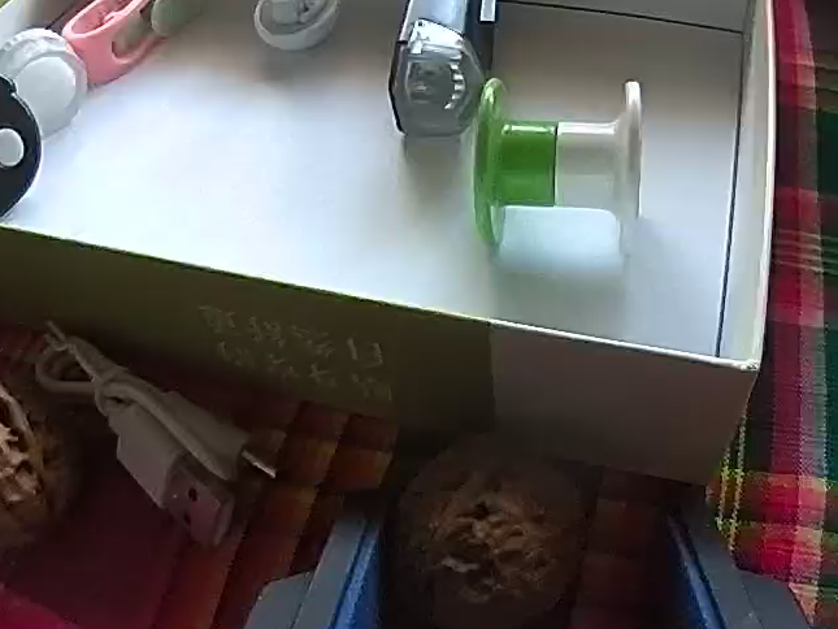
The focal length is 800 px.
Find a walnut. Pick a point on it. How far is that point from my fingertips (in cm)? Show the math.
Where the fingertips would meet: pixel (523, 530), depth ≈ 12.9 cm
Walnut: pixel (490, 538), depth ≈ 10.9 cm
Ahead = object depth - fingertip depth = 10.9 - 12.9 = -2.0 cm
Right of the fingertips ≈ -0.5 cm
Down from the fingertips ≈ -0.5 cm
Straight-line distance = √(ahead² + right² + down²) = √((-2.0)² + (-0.5)² + (-0.5)²) = 2.1 cm
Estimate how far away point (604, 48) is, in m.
0.209
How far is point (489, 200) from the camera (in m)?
0.151
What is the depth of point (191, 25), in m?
0.229
